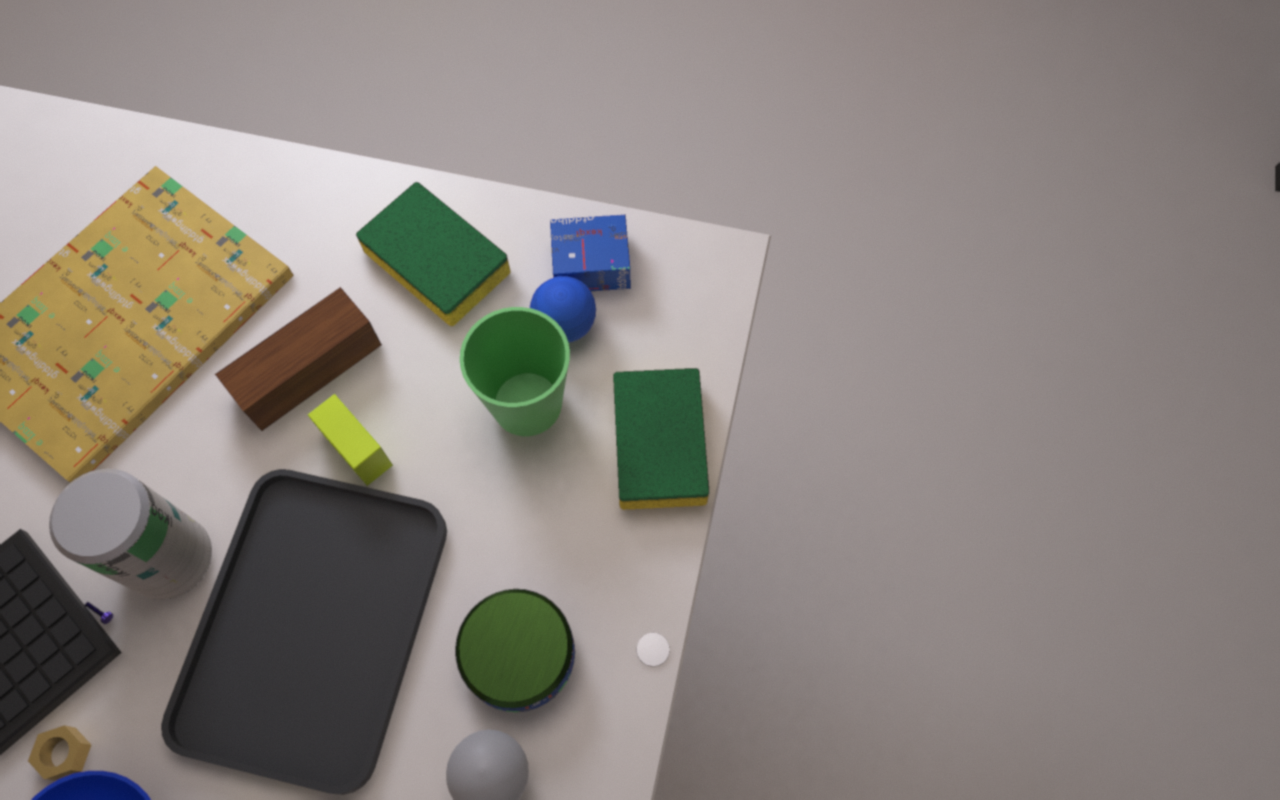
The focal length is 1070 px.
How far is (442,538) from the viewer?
81.6cm

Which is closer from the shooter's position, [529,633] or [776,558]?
[529,633]

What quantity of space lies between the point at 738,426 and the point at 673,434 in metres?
0.710

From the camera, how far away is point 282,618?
2.635 ft

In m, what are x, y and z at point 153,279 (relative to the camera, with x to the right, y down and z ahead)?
(-0.410, -0.102, 0.899)

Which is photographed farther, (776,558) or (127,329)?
(776,558)

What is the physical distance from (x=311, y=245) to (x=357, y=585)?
1.011 ft

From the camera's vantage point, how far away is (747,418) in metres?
1.537

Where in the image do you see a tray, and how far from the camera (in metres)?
[307,632], 0.799 metres

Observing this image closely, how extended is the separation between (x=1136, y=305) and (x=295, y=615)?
1.323m

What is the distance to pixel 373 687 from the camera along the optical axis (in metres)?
0.784

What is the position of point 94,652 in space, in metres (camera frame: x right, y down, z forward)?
(-0.400, 0.185, 0.783)

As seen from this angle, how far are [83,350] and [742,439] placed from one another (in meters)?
0.892

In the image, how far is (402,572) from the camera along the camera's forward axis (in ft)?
2.678

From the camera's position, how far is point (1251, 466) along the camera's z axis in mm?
1508

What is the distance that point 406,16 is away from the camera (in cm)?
181.8

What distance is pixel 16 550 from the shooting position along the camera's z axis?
0.809 meters

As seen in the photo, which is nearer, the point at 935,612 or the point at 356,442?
the point at 356,442

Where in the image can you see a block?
(299, 359)
